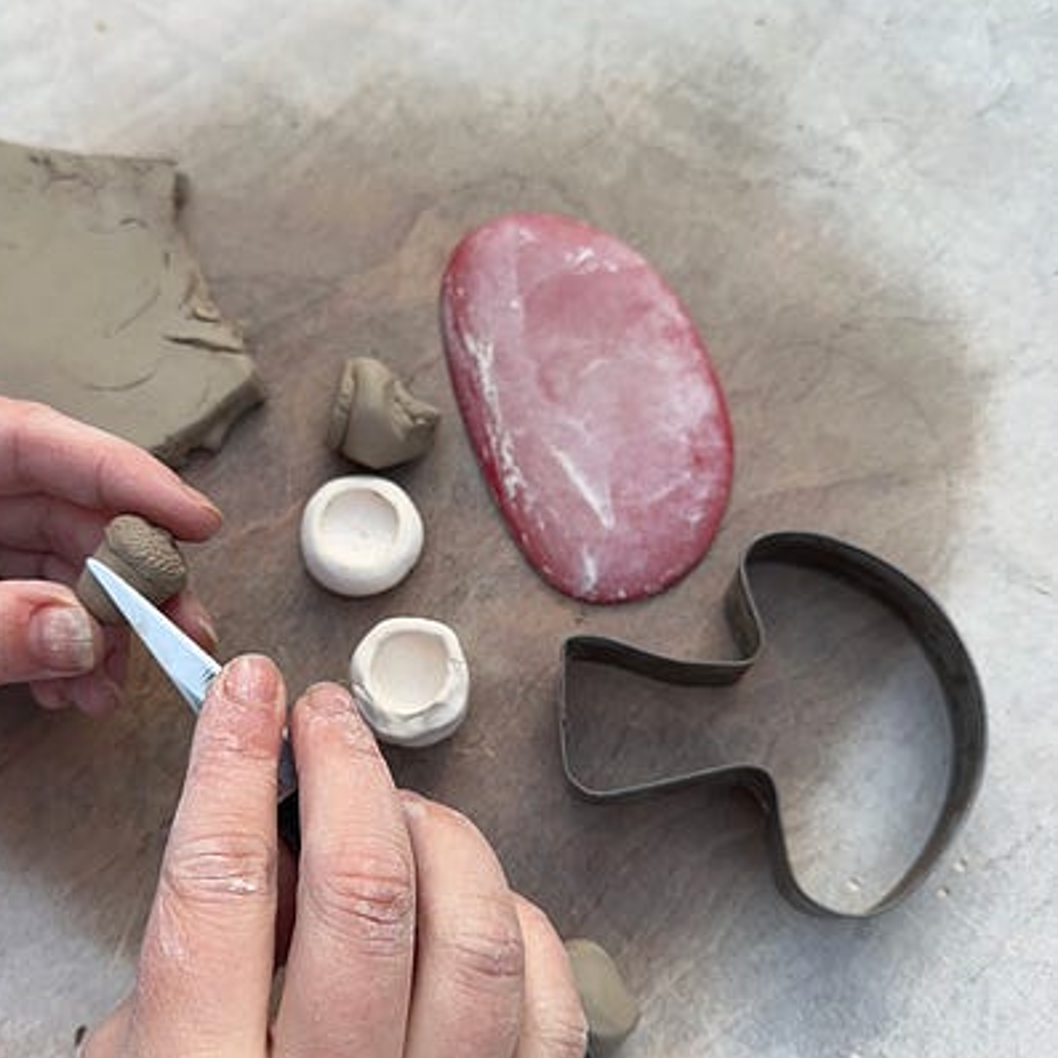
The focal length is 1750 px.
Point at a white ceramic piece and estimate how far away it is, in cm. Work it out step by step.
Location: (411, 680)
Opposite edges: (398, 619), (425, 747)
Span in pixels = √((425 - 398)² + (747 - 619)²) = 131 px
Real span ≈ 2.9 cm
Depth = focal length · real span / span in pixels = 1750 · 2.9 / 131 = 38.7 cm
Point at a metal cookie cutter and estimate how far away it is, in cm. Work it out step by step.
Location: (736, 670)
Opposite edges: (560, 670), (982, 723)
Span in pixels = √((982 - 560)² + (723 - 670)²) = 425 px
Real span ≈ 9.5 cm
Depth = focal length · real span / span in pixels = 1750 · 9.5 / 425 = 39.1 cm
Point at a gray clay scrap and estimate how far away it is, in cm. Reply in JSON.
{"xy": [59, 297], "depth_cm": 43.2}
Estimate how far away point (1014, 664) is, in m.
0.394
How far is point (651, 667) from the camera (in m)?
0.391
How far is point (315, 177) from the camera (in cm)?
45.4
